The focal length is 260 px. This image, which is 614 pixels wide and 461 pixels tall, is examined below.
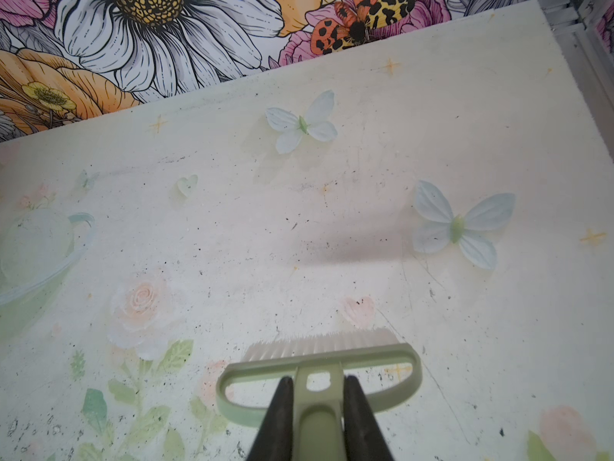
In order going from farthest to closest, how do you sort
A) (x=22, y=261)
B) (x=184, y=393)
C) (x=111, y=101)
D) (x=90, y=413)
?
(x=111, y=101)
(x=22, y=261)
(x=90, y=413)
(x=184, y=393)

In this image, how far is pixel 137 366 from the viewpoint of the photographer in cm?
31.8

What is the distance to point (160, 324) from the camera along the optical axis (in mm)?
329

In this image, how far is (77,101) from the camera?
486 millimetres

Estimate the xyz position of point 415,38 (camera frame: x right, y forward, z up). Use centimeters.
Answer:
(15.7, 37.6, 25.6)

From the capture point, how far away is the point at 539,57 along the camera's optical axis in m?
0.320

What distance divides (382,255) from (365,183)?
89 mm

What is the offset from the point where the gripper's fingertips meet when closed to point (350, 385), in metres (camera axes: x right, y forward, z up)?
(0.011, -0.011, 0.008)

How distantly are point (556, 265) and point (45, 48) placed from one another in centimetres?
70.5

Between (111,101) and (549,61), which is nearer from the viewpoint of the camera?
(549,61)

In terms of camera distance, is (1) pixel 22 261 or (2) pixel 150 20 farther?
(1) pixel 22 261

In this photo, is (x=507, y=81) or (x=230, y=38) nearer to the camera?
(x=507, y=81)

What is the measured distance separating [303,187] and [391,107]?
156 mm

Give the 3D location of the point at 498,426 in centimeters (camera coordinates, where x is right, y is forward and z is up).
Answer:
(17.2, 21.4, -16.4)

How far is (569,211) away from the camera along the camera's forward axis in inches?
10.09

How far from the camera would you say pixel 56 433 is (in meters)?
0.317

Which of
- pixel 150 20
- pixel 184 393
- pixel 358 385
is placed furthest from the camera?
pixel 150 20

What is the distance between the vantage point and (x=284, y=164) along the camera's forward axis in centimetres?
36.2

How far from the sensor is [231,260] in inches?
13.13

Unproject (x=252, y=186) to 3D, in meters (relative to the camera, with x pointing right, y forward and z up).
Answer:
(-0.075, 0.363, 0.055)

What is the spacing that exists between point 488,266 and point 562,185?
0.117 m

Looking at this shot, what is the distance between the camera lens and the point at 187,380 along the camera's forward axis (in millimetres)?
297

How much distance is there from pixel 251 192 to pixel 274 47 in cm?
22.6

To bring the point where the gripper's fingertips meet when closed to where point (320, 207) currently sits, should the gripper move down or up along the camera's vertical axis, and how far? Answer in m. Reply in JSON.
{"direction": "up", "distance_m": 0.081}

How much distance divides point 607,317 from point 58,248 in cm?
68.7

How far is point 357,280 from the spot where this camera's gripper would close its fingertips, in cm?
20.2

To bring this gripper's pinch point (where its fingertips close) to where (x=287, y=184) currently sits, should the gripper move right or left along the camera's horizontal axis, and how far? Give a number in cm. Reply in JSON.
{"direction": "left", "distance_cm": 2.9}
